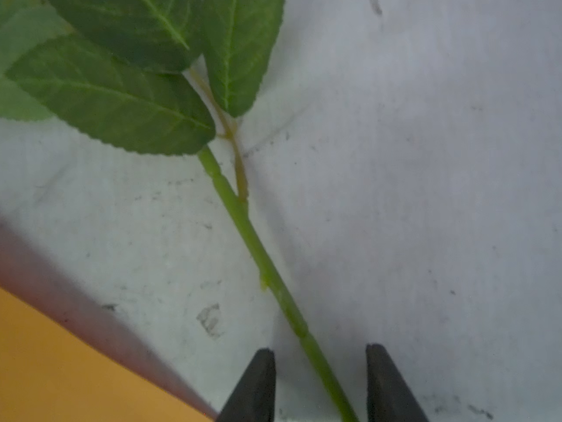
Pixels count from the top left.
Looking down the gripper's axis, the fingertips are behind the leaves @ (121, 9) by 5 centimeters.
To aim directly at the leaves @ (121, 9), the end effector must shift, in its own camera frame, up.
The side-to-side move that centers the gripper on the leaves @ (121, 9) is 6 centimeters left.
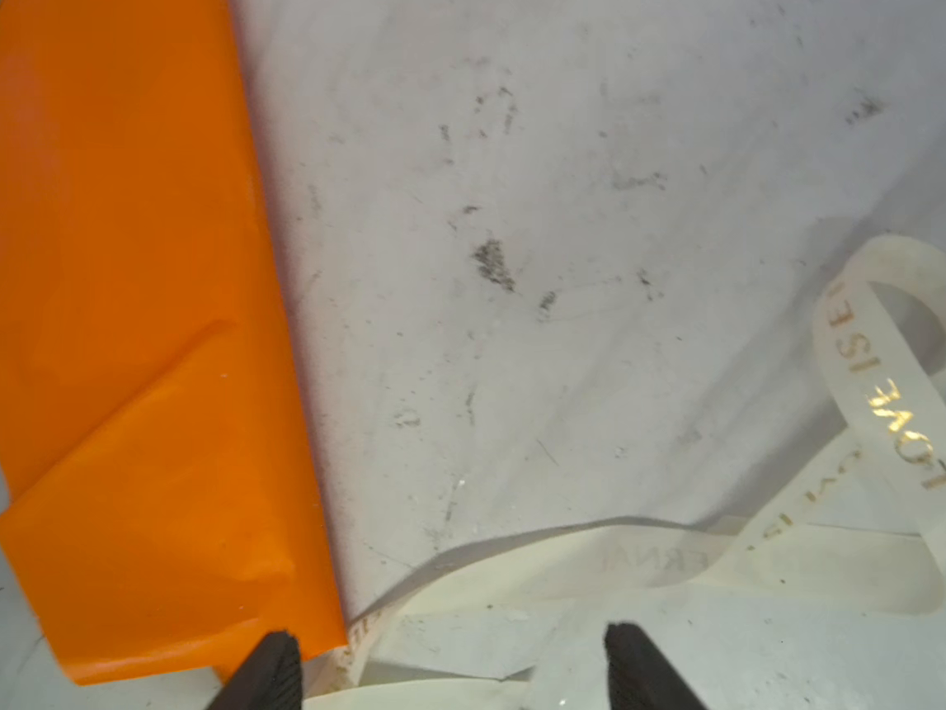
Looking down the gripper's axis, the fingertips are behind the cream ribbon @ (821, 570) by 8 centimeters.
The side-to-side move that centers the gripper on the cream ribbon @ (821, 570) is 14 centimeters right.
